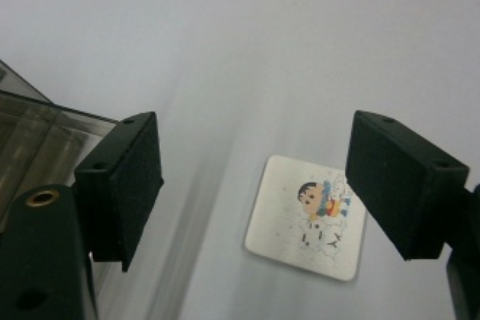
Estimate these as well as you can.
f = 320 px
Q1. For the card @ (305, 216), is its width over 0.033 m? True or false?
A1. True.

